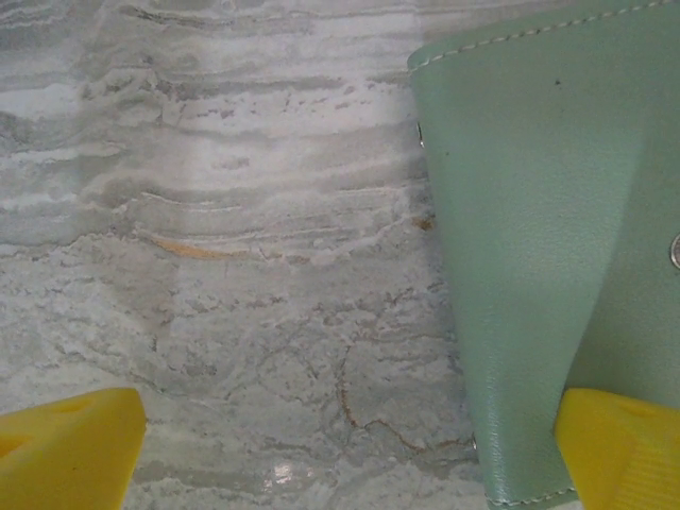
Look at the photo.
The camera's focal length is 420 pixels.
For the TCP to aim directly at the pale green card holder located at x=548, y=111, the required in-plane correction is thirty-nine millimetres to the right and sixty-two millimetres up.
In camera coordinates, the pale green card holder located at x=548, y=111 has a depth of eighty-two millimetres.
